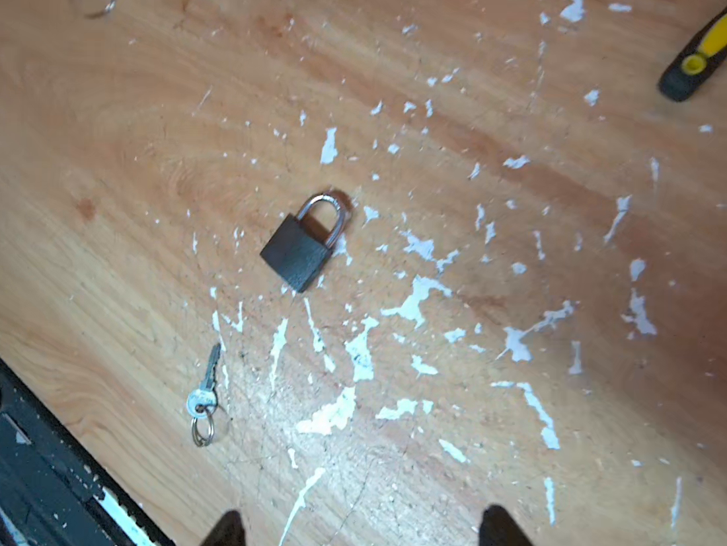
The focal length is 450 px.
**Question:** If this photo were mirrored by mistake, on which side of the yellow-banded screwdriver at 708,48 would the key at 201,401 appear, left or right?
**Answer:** right

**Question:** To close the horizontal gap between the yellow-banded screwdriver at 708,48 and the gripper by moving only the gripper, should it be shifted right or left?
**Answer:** right

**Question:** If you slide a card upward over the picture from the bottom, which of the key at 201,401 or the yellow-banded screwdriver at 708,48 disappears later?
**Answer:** the yellow-banded screwdriver

